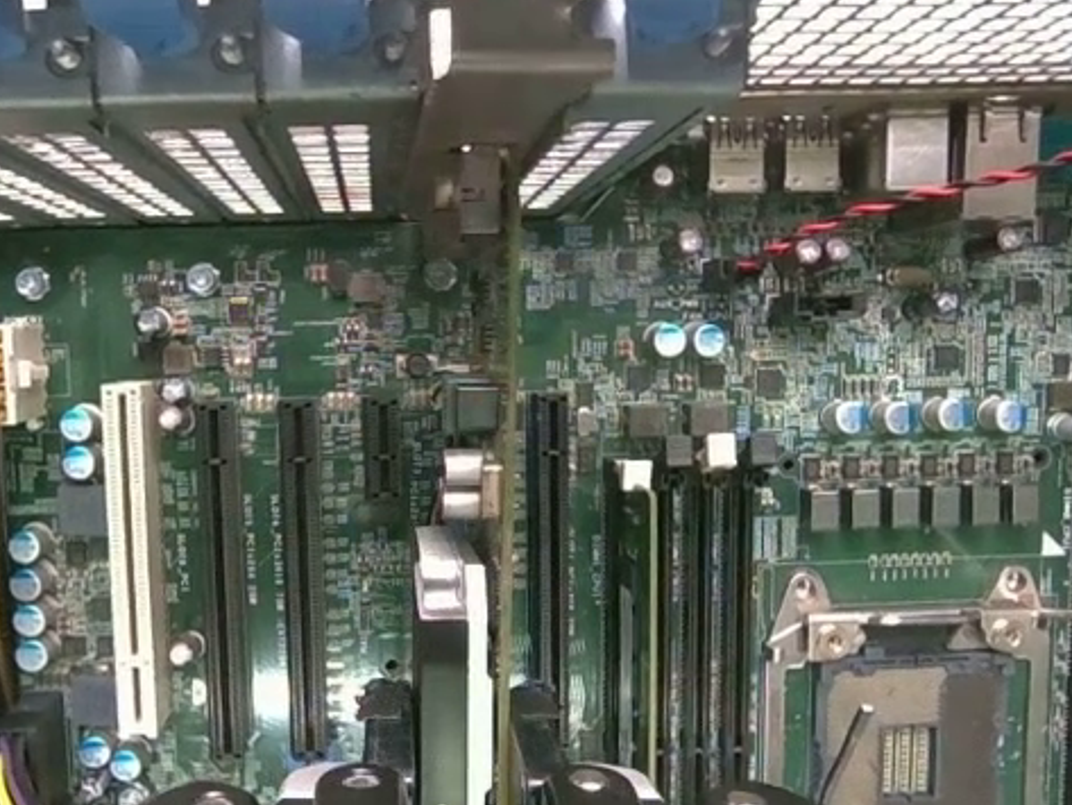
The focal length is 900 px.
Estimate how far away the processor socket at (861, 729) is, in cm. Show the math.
Physical size ≈ 7.8 cm
Opposite edges: (760, 729), (1048, 729)
Apparent size = 1048 − 760 = 288 px
Depth = focal length × physical size / apparent size = 900 × 7.8 / 288 = 24.4 cm
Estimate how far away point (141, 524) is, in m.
0.214
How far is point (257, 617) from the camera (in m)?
0.227
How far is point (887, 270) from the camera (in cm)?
22.4
